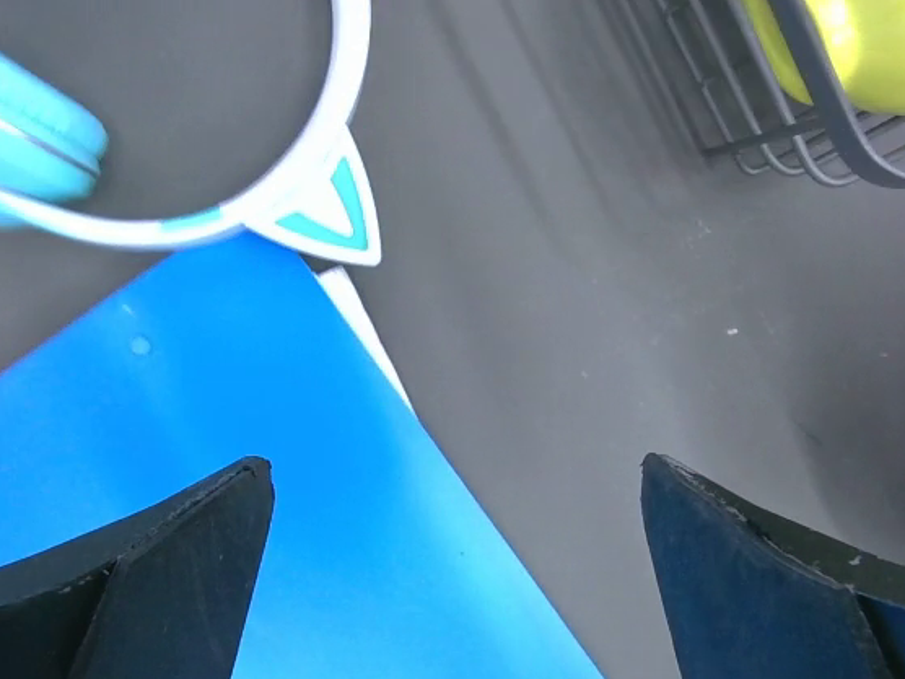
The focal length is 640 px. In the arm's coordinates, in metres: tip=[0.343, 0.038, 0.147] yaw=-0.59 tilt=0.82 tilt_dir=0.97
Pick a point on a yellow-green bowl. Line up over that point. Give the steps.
Yellow-green bowl: pixel (894, 48)
Going straight down, the gripper lands at: (452, 420)
Offset right in the picture ~ 0.123 m
Offset up in the picture ~ 0.113 m
Picture right, in the arm's axes = (cos(yaw), sin(yaw)) = (cos(-0.59), sin(-0.59)) = (0.831, -0.556)
Picture up, in the arm's axes = (-sin(yaw), cos(yaw)) = (0.556, 0.831)
Move = offset right * picture right + offset up * picture up = 0.123 * (0.831, -0.556) + 0.113 * (0.556, 0.831) = (0.165, 0.026) m
Goal = tip + move = (0.343, 0.038) + (0.165, 0.026) = (0.508, 0.064) m
Length of the move = sqrt(0.165**2 + 0.026**2) = 0.167 m
Lined up before the move (within 0.02 m)? 0.167 >= 0.02, so no
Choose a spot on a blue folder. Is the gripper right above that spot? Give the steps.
Blue folder: pixel (406, 653)
Going straight down, the gripper lands at: (452, 420)
Offset right in the picture ~ -0.020 m
Offset up in the picture ~ -0.103 m
Picture right, in the arm's axes = (cos(yaw), sin(yaw)) = (cos(-0.59), sin(-0.59)) = (0.831, -0.556)
Picture up, in the arm's axes = (-sin(yaw), cos(yaw)) = (0.556, 0.831)
Move = offset right * picture right + offset up * picture up = -0.020 * (0.831, -0.556) + (-0.103) * (0.556, 0.831) = (-0.074, -0.074) m
Goal = tip + move = (0.343, 0.038) + (-0.074, -0.074) = (0.269, -0.036) m
Length of the move = sqrt((-0.074)**2 + (-0.074)**2) = 0.105 m
Lined up (within 0.02 m)? 0.105 >= 0.02, so no
